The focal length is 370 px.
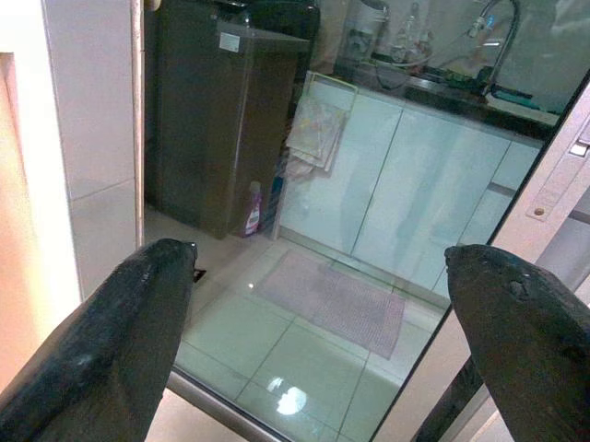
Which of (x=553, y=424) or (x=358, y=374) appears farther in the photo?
(x=358, y=374)

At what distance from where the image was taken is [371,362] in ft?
3.594

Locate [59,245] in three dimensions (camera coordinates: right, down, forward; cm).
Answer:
(-39.3, 4.6, 61.0)

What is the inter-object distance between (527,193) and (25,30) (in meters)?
0.631

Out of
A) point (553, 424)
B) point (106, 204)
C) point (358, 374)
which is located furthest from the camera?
point (358, 374)

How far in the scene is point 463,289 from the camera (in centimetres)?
9.3

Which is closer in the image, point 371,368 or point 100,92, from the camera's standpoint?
point 100,92

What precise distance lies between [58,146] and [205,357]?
0.695 meters

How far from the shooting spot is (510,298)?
0.246ft

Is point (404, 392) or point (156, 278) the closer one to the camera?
point (156, 278)

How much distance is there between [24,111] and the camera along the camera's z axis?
0.508 metres

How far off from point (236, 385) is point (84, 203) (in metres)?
0.618

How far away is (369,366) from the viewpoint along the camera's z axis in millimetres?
1081

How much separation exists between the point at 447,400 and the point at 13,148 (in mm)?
766

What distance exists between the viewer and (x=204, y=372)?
0.978 m

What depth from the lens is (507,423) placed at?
7.6 cm

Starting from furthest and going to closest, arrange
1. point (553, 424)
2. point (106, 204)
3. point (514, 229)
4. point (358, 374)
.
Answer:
1. point (358, 374)
2. point (106, 204)
3. point (514, 229)
4. point (553, 424)

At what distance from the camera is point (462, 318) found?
3.69 inches

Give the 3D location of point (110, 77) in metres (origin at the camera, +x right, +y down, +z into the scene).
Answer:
(-0.276, -0.206, 0.545)

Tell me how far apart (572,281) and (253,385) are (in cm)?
79.0

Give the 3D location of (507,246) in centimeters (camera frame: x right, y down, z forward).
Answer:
(25.7, 3.5, 45.5)

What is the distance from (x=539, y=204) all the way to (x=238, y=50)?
0.959m

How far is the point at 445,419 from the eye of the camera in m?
0.620
